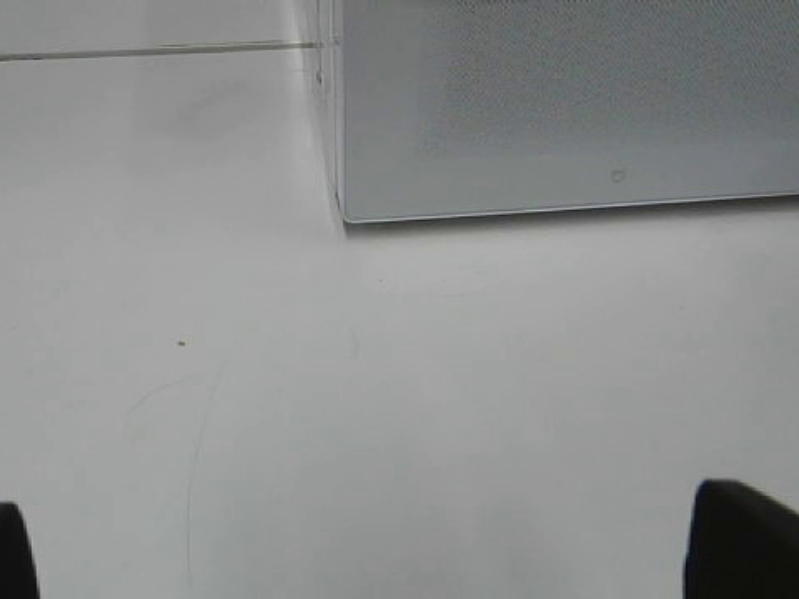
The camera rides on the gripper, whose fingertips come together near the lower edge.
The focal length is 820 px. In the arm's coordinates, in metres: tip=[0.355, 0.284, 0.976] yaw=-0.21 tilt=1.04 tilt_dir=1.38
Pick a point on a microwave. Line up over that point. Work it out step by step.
Microwave: pixel (463, 107)
Where the gripper would land: below the picture
Offset right in the picture ~ 0.057 m
Offset up in the picture ~ 0.354 m
Picture right, in the arm's axes = (cos(yaw), sin(yaw)) = (cos(-0.21), sin(-0.21)) = (0.978, -0.208)
Picture up, in the arm's axes = (-sin(yaw), cos(yaw)) = (0.208, 0.978)
Move = offset right * picture right + offset up * picture up = 0.057 * (0.978, -0.208) + 0.354 * (0.208, 0.978) = (0.129, 0.334) m
New position = tip + move = (0.355, 0.284) + (0.129, 0.334) = (0.484, 0.618) m
Length of the move = sqrt(0.129**2 + 0.334**2) = 0.358 m
Lined up already (within 0.02 m)? 0.358 >= 0.02, so no
